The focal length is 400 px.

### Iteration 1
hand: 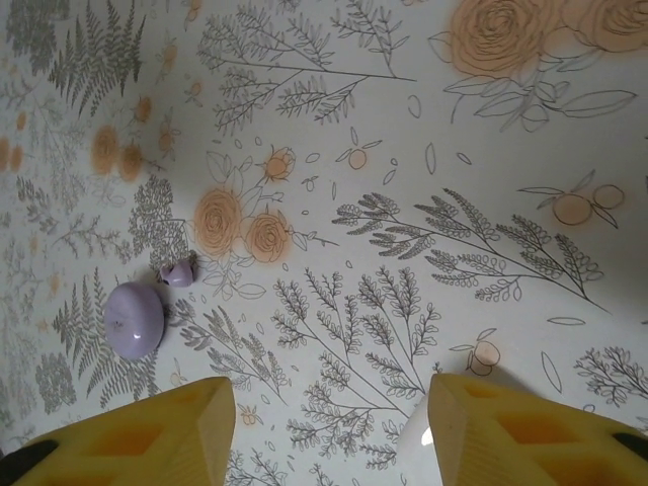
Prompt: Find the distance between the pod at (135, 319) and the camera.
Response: 0.241m

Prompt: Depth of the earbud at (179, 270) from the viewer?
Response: 0.235m

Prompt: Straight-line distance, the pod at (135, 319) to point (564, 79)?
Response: 0.250m


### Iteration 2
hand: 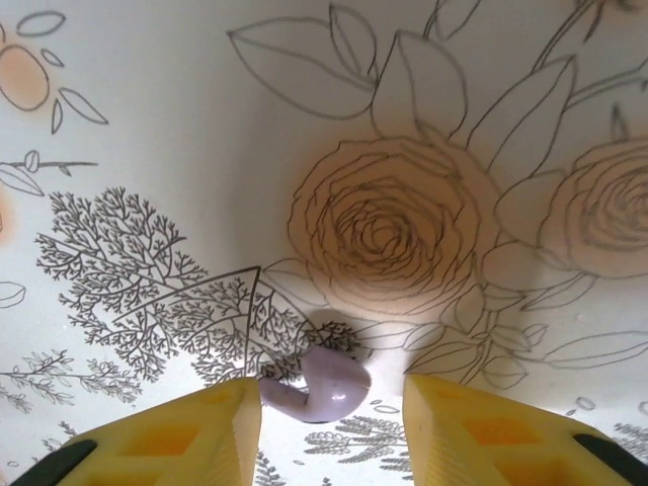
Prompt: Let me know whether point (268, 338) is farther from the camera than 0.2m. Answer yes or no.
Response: no

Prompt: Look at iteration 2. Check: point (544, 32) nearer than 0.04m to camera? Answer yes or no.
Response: no

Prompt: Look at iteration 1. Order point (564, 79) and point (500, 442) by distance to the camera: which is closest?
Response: point (500, 442)


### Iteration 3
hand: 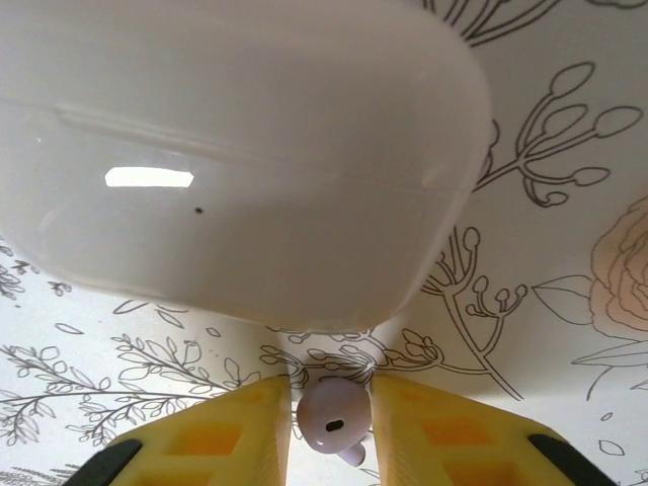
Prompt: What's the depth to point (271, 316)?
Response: 0.054m

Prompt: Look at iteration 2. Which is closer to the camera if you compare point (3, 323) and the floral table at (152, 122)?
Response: the floral table at (152, 122)

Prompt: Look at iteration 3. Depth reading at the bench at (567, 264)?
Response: 0.069m

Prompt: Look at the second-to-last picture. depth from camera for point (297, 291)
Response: 0.088m

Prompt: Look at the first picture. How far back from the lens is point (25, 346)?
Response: 0.373m

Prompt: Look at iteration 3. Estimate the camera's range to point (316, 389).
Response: 0.088m

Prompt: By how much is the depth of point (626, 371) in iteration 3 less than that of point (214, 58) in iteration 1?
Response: 0.159m

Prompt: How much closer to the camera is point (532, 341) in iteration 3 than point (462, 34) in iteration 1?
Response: 0.079m

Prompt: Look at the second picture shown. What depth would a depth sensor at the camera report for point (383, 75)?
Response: 0.063m

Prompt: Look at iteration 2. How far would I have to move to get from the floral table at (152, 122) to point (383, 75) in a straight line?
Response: 0.045m

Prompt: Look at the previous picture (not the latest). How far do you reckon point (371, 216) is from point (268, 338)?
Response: 0.042m

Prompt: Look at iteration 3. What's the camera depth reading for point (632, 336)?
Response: 0.078m

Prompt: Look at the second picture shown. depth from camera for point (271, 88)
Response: 0.068m

